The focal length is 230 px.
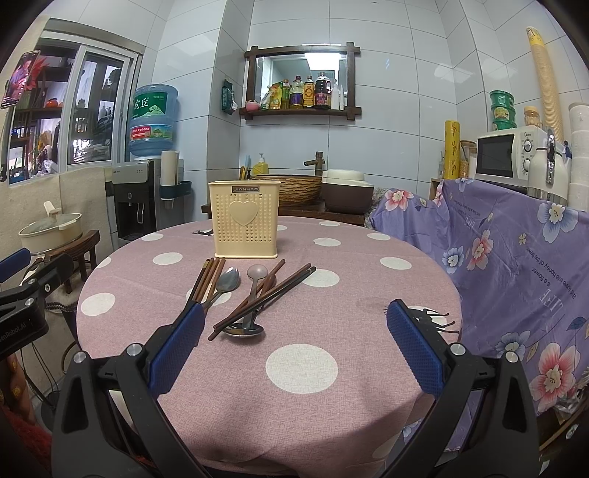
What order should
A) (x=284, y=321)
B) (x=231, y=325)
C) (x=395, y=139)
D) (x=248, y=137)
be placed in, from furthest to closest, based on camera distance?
(x=248, y=137) → (x=395, y=139) → (x=284, y=321) → (x=231, y=325)

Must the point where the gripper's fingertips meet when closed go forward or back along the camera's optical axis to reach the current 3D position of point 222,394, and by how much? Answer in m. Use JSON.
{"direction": "forward", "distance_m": 0.027}

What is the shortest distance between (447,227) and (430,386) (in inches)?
42.11

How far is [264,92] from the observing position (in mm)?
1290

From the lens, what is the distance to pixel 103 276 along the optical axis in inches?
12.68

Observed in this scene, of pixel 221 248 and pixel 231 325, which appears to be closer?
pixel 231 325

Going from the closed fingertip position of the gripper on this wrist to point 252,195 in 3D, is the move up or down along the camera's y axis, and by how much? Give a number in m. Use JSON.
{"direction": "up", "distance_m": 0.116}

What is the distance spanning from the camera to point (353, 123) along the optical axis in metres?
1.25

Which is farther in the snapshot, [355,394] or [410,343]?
[355,394]

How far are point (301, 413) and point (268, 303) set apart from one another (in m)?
0.17

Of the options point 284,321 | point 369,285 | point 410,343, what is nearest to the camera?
point 410,343

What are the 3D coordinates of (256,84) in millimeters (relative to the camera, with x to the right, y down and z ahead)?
(-265, -1038, 1270)

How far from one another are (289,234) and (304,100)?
0.98 meters

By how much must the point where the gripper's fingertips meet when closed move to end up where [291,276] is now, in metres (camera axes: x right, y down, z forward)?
(-0.008, 0.028, 0.237)

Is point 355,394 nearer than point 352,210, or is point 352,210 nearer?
point 355,394

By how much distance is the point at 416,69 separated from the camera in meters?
1.03

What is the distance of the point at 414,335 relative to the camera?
0.256 ft

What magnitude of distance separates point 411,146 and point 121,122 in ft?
5.79

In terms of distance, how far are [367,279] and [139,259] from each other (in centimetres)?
47.1

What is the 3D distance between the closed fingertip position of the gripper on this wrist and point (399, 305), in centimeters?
5.9

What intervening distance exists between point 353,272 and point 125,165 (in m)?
1.12

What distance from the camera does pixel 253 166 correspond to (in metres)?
1.37

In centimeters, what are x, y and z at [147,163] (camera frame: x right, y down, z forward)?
(-66.6, -33.5, 82.1)

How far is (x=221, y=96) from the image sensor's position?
1.06 metres

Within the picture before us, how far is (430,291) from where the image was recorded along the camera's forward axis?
1.099ft

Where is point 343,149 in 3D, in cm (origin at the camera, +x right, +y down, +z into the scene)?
(29.8, -54.4, 130.6)

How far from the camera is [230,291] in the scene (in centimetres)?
33.3
